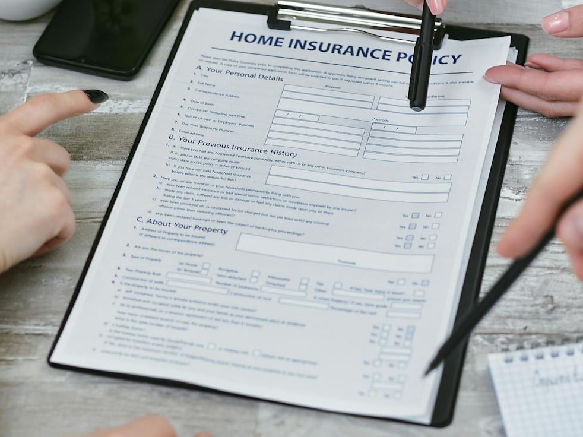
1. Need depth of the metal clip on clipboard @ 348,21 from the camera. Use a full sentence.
Measured from the camera, the metal clip on clipboard @ 348,21 is 76.8 cm away.
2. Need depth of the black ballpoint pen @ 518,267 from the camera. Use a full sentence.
Measured from the camera, the black ballpoint pen @ 518,267 is 56.6 cm away.
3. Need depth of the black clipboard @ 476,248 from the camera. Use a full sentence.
Measured from the camera, the black clipboard @ 476,248 is 66.9 cm away.
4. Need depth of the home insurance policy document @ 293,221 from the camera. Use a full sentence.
Measured from the camera, the home insurance policy document @ 293,221 is 68.2 cm away.
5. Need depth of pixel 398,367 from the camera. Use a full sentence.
Measured from the camera, pixel 398,367 is 62.6 cm away.
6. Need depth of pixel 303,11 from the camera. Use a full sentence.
Measured from the camera, pixel 303,11 is 77.7 cm away.
